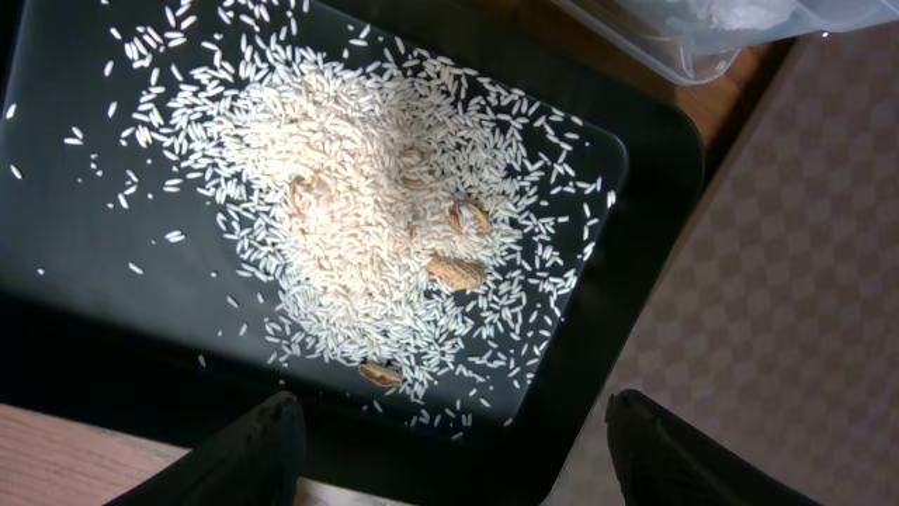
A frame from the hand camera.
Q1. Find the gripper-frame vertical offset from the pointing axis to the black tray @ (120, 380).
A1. Move 6 cm down.

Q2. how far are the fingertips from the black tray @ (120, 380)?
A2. About 16 cm from the black tray @ (120, 380).

